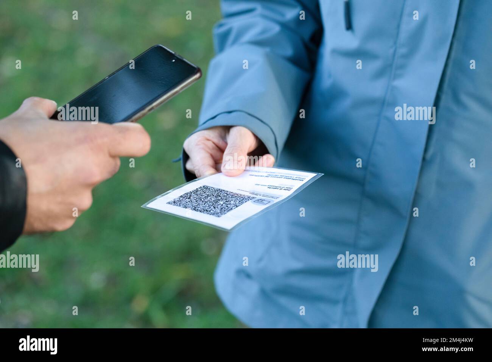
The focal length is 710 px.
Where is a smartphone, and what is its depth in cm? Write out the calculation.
Location: (132, 89)
Opposite edges: (54, 119), (193, 64)
Size in pixels = √((193 − 54)² + (119 − 64)²) = 149 px
Physical size ≈ 12.4 cm
Distance from the camera = focal length × physical size / size in pixels = 710 × 12.4 / 149 = 59.1 cm
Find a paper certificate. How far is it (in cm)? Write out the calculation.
Location: (231, 195)
Opposite edges: (143, 206), (321, 174)
Size in pixels = √((321 − 143)² + (206 − 174)²) = 181 px
Physical size ≈ 14.8 cm
Distance from the camera = focal length × physical size / size in pixels = 710 × 14.8 / 181 = 58.1 cm
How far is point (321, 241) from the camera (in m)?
0.666
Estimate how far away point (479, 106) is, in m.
0.570
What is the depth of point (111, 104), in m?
0.582
